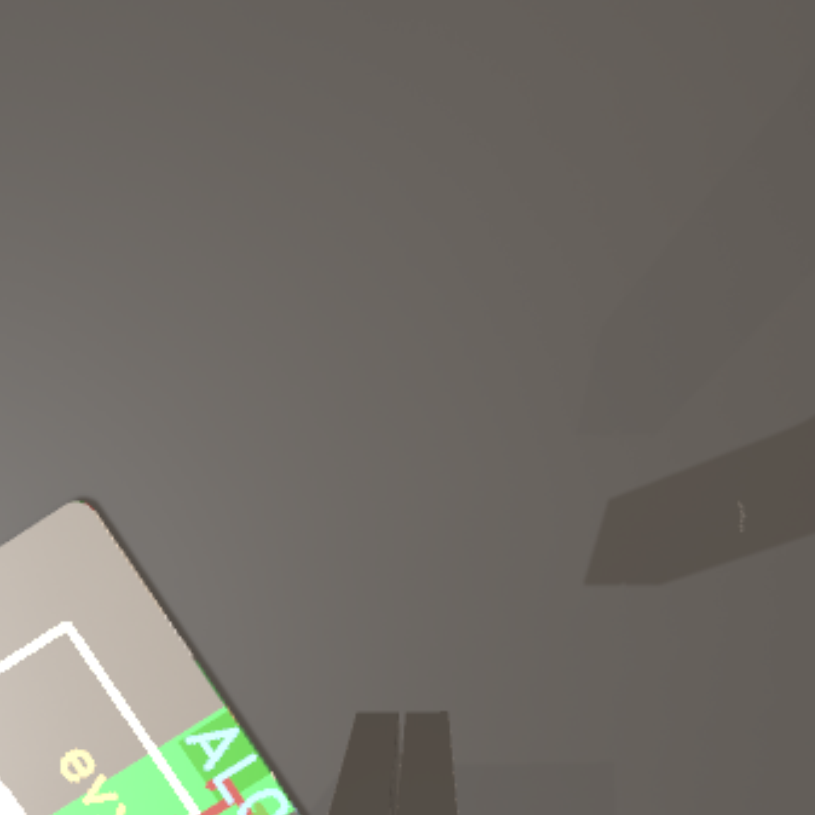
### Which way is the card near (49, 692) from the fingertips, left or right, and how far? Answer in centimetres.
Looks like 6.0 centimeters left.

### Which way is the point at (172, 51) from the fingertips, left or right, and how far? Answer in centimetres.
Looks like 3.8 centimeters left.

### Which way is the point at (535, 516) from the fingertips, left or right, and how far? Answer in centimetres.
Looks like 1.9 centimeters right.

### Which way is the point at (675, 73) from the fingertips, left or right, and how far? Answer in centimetres.
Looks like 4.1 centimeters right.

### How far forward of the tool tip is the point at (535, 516), along the tool axis? Answer in centimetres.
Something like 3.4 centimeters.

### How far to go forward till I'm level with the card near (49, 692)? Answer in centimetres.
Approximately 2.6 centimeters.

### Please estimate how far the point at (172, 51) lies ahead of the gripper tips along its pointing axis. Answer in centimetres.
5.4 centimeters from the fingertips.

